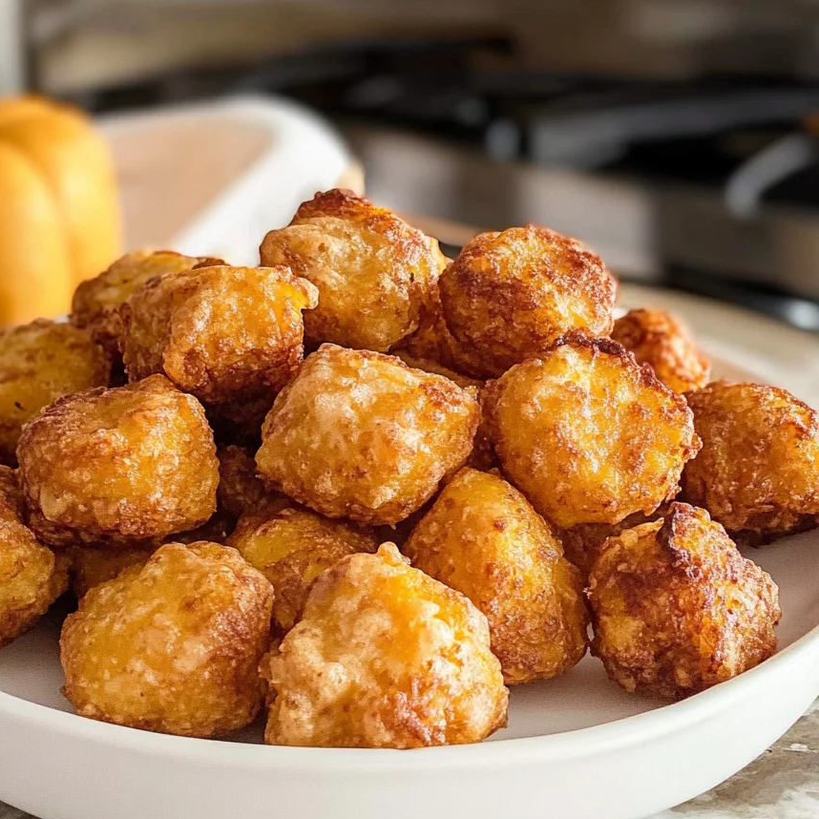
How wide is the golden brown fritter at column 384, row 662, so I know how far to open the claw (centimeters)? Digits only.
3.9
